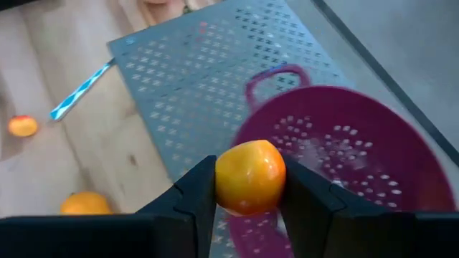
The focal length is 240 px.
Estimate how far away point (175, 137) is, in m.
0.223
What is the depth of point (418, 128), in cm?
136.1
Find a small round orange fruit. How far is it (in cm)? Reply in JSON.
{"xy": [23, 125], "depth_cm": 32.6}
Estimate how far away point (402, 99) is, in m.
1.426
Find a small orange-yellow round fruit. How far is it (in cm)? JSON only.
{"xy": [251, 165], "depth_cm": 8.7}
